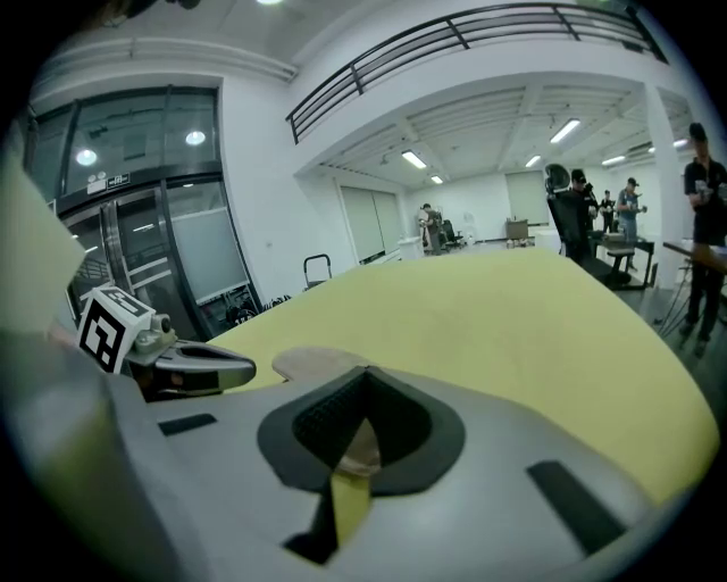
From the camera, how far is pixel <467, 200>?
4.95 m
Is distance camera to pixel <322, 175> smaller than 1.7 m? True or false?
False
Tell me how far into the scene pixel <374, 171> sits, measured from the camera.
4.23 m
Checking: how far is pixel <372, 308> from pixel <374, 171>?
5.00 m
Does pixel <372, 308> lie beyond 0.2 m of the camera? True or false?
True
